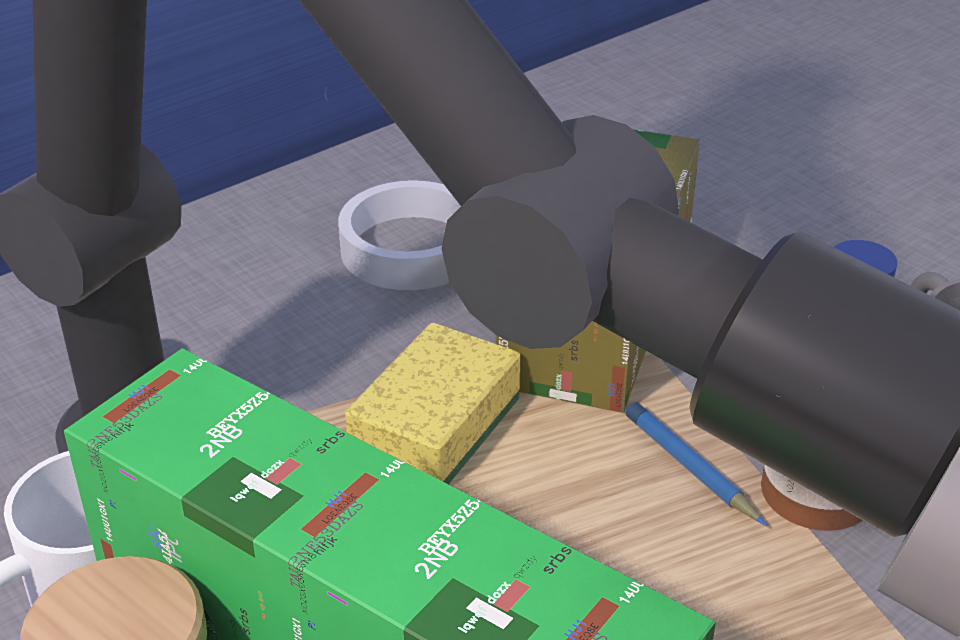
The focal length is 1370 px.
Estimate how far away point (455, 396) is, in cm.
72.4
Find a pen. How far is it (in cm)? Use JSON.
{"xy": [691, 460], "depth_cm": 72.1}
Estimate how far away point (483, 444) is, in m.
0.74
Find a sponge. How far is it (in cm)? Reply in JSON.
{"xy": [438, 400], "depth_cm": 72.1}
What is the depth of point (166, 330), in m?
0.83
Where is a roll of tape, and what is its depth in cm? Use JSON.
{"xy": [390, 208], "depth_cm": 91.8}
